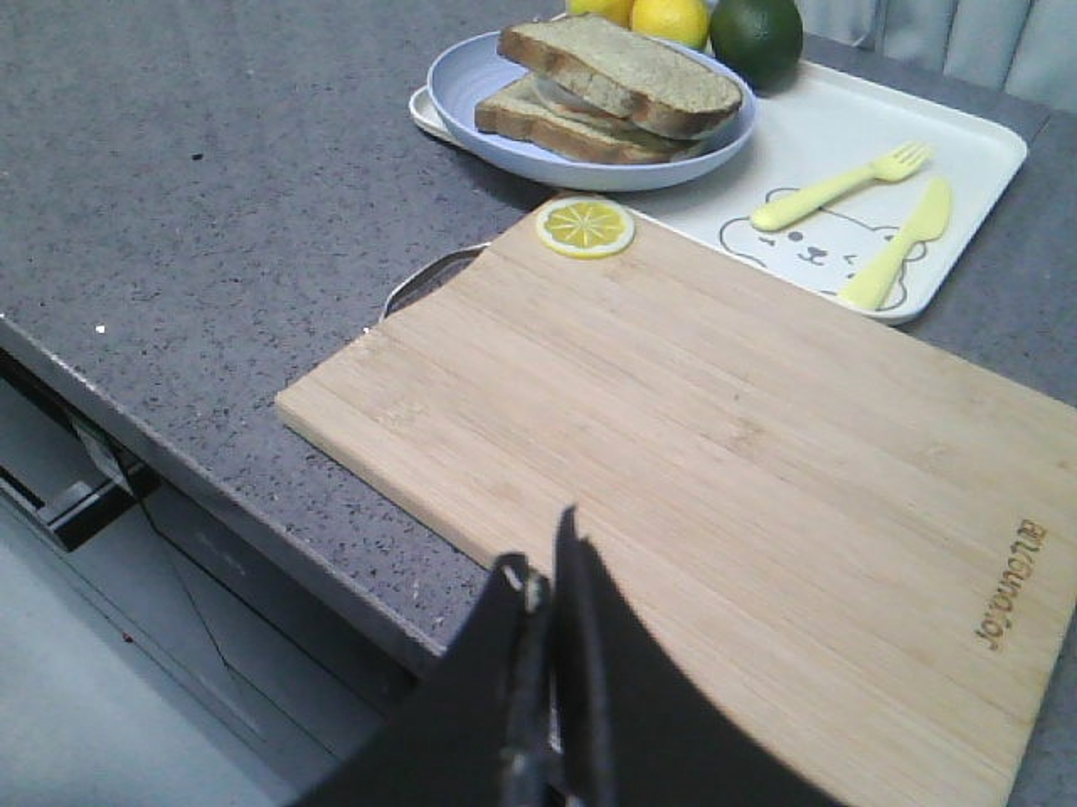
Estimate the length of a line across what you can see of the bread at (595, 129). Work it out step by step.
True size: about 13.6 cm
Edge pixels: (490, 97), (683, 157)
Apparent size = sqrt((683 - 490)^2 + (157 - 97)^2) = 202 px
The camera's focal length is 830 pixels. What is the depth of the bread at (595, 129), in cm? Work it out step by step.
Distance = focal length * true size / apparent size = 830 * 13.6 / 202 = 55.9 cm
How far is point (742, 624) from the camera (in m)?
0.32
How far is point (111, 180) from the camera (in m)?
0.54
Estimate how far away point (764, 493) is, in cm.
35.9
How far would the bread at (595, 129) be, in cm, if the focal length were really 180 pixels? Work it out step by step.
Distance = focal length * true size / apparent size = 180 * 13.6 / 202 = 12.1 cm
